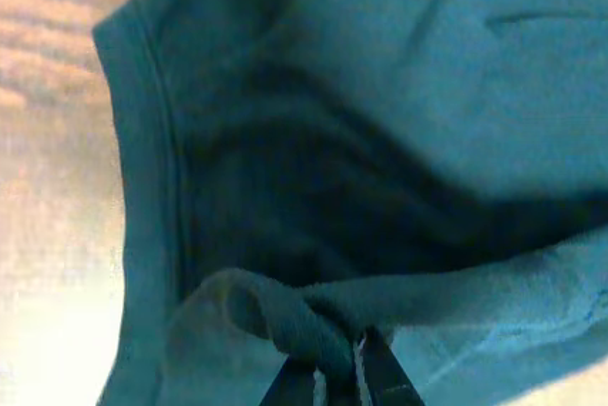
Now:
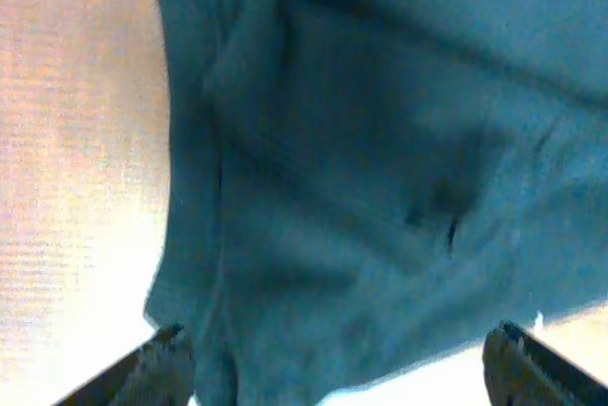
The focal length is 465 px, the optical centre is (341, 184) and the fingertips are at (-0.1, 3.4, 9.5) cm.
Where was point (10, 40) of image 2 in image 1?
out of view
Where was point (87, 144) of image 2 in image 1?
[44, 258]
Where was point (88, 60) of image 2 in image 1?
[50, 182]
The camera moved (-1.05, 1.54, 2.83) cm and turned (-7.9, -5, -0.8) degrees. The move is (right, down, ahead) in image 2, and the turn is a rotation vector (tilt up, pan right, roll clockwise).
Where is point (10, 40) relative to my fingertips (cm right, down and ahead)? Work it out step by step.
In image 1: out of view, so can't triangulate
Estimated depth ≈ 15.6 cm
Right of the camera ≈ -11.3 cm
Down from the camera ≈ -4.9 cm
Offset = (right, down, depth) - fingertips = (-11.3, -4.9, 15.6) - (-0.1, 3.4, 9.5) = (-11.2, -8.3, 6.1) cm
Between the fingers? no
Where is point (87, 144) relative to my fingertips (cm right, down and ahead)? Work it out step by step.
In image 1: (44, 258)
Lens distortion: small
With the camera's turn undone = (44, 258) rotated by (7.9, 5, 0.8) degrees = (101, 188)
Parallax in y = 188 - 144 = 44 px
Pixels from centre = 188 - 184 = 4 px
Depth = (focal length × move down - pixels from centre × move ahead) / parallax = (465 × 1.54 - 4 × 2.83) / 44 = (716.1 - 11.32) / 44 = 704.78 / 44 = 16.0 cm
Right of the camera = (x - centre x) × depth / focal length = (87 - 341) × 16.0 / 465 = -8.7 cm
Down from the camera = (y - centre y) × depth / focal length = (144 - 184) × 16.0 / 465 = -1.4 cm
Offset = (right, down, depth) - fingertips = (-8.7, -1.4, 16.0) - (-0.1, 3.4, 9.5) = (-8.6, -4.8, 6.5) cm
Between the fingers? no
